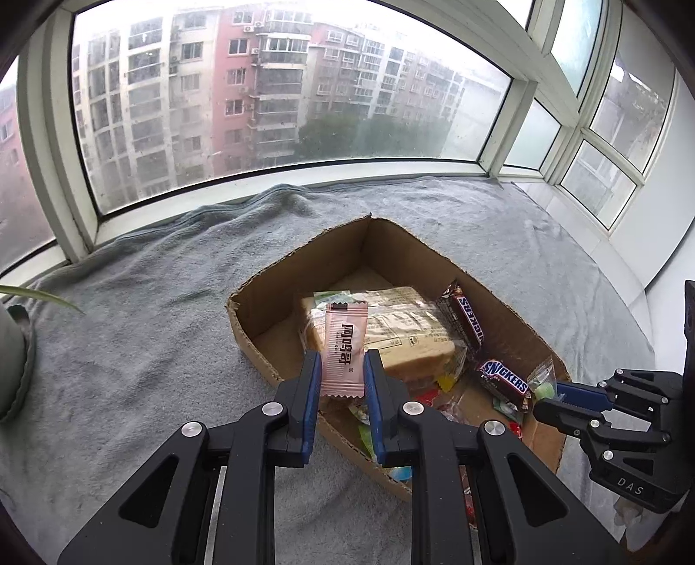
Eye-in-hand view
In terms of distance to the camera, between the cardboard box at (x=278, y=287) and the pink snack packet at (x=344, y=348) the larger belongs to the cardboard box.
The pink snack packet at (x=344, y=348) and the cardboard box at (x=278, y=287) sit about 9 centimetres from each other.
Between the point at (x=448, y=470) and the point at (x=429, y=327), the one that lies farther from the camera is the point at (x=429, y=327).
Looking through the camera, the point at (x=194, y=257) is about 25 centimetres away.
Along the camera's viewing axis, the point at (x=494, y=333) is 22 centimetres out.
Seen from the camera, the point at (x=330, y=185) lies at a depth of 38 centimetres.
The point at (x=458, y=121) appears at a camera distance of 47 centimetres.
